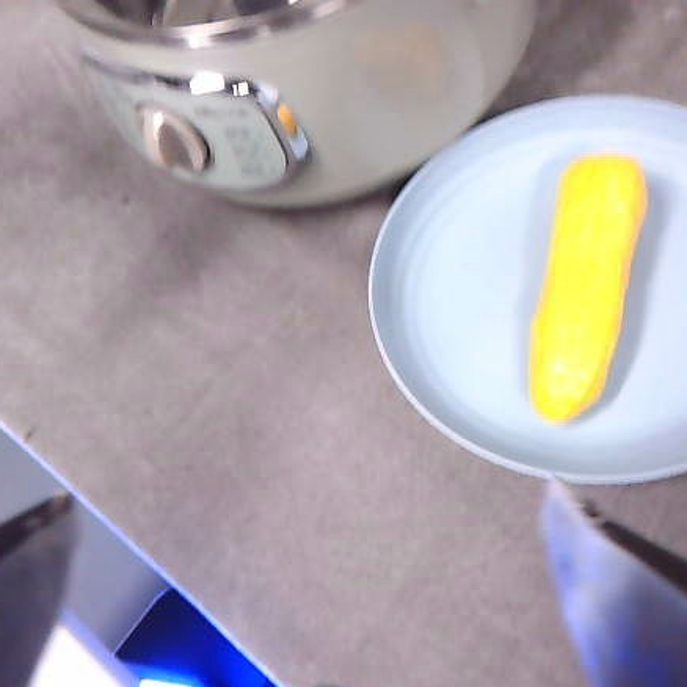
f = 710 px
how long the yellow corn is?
It's about 12.7 cm long.
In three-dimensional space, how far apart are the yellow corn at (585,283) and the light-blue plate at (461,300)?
The distance is about 6.4 cm.
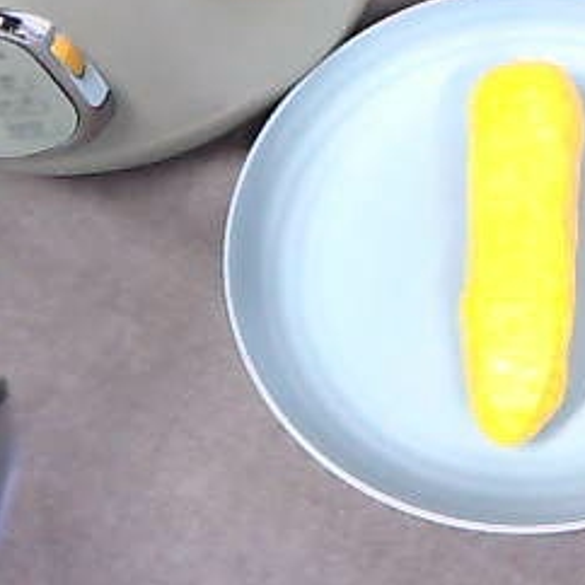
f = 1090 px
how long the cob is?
It's about 12.8 cm long.
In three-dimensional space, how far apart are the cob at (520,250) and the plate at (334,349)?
The distance is about 7.5 cm.
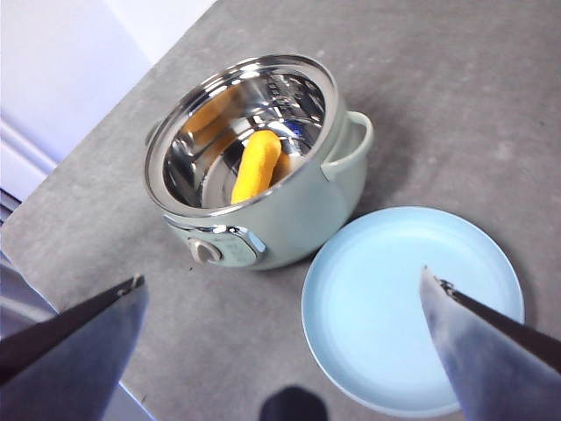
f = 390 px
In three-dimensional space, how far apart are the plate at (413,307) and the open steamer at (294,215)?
The distance is about 14.6 cm.
